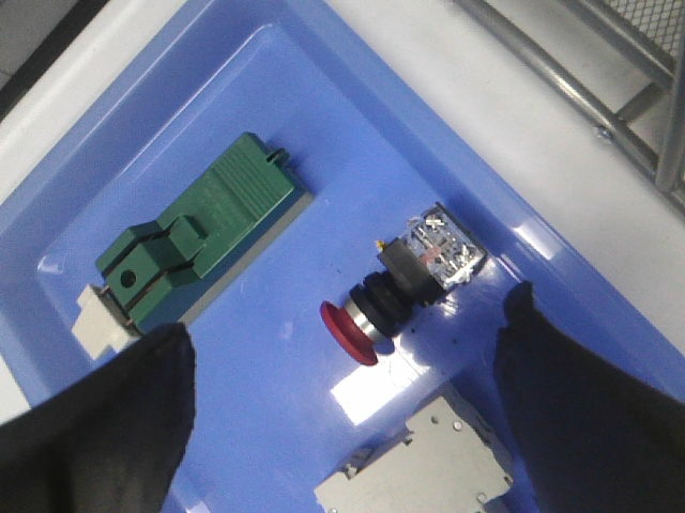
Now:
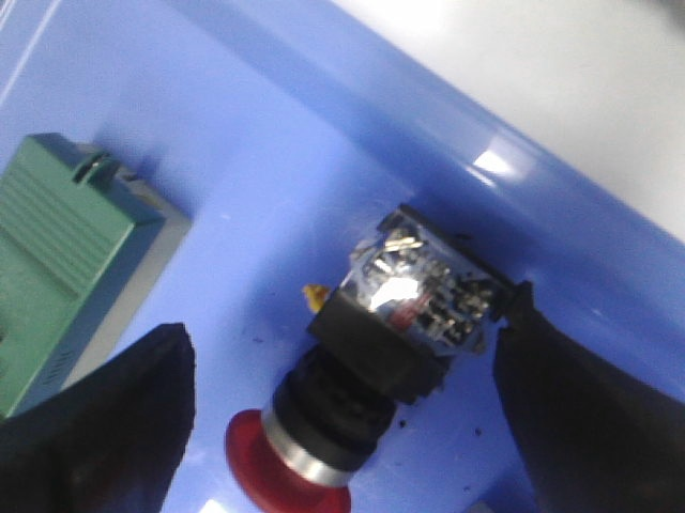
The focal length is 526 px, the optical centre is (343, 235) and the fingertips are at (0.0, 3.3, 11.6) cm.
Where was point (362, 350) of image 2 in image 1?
[403, 271]
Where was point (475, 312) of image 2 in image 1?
[464, 262]
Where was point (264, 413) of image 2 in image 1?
[344, 299]
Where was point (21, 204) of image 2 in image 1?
[234, 167]
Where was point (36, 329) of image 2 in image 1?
[229, 233]
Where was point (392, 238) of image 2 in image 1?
[429, 218]
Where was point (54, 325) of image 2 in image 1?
[239, 233]
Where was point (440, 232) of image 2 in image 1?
[454, 220]
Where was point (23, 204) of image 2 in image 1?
[234, 167]
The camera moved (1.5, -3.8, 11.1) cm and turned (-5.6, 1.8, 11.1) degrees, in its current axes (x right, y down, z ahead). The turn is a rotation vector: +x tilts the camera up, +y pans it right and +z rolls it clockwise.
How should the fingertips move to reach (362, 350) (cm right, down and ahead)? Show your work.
Same point in image 1: (403, 271)
Lens distortion: small
With the camera's turn undone = (403, 271) rotated by (5.6, -1.8, -11.1) degrees = (387, 209)
Shift in y = 209 − 350 = -141 px
Pixels from centre = 209 − 235 = -26 px
Depth = (focal length × move down − pixels from centre × move ahead) / shift = (526 × (-3.8) − (-26) × 11.1) / (-141) = (-1998.8 − (-288.6)) / (-141) = -1710.2 / (-141) = 12.1 cm
Right of the camera = (x − centre x) × depth / focal length = (362 − 343) × 12.1 / 526 = 0.4 cm
Down from the camera = (y − centre y) × depth / focal length = (350 − 235) × 12.1 / 526 = 2.6 cm
Offset = (right, down, depth) − fingertips = (0.4, 2.6, 12.1) − (0.0, 3.3, 11.6) = (0.4, -0.7, 0.5) cm
Is that point where the fingertips would close? maybe
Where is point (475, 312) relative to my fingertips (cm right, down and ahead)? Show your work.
Same point in image 1: (464, 262)
Lens distortion: small
With the camera's turn undone = (464, 262) rotated by (5.6, -1.8, -11.1) degrees = (445, 189)
Shift in y = 189 − 312 = -123 px
Pixels from centre = 189 − 235 = -46 px
Depth = (focal length × move down − pixels from centre × move ahead) / shift = (526 × (-3.8) − (-46) × 11.1) / (-123) = (-1998.8 − (-510.6)) / (-123) = -1488.2 / (-123) = 12.1 cm
Right of the camera = (x − centre x) × depth / focal length = (475 − 343) × 12.1 / 526 = 3.0 cm
Down from the camera = (y − centre y) × depth / focal length = (312 − 235) × 12.1 / 526 = 1.8 cm
Offset = (right, down, depth) − fingertips = (3.0, 1.8, 12.1) − (0.0, 3.3, 11.6) = (3.0, -1.5, 0.5) cm
Is that point where the fingertips would close? maybe
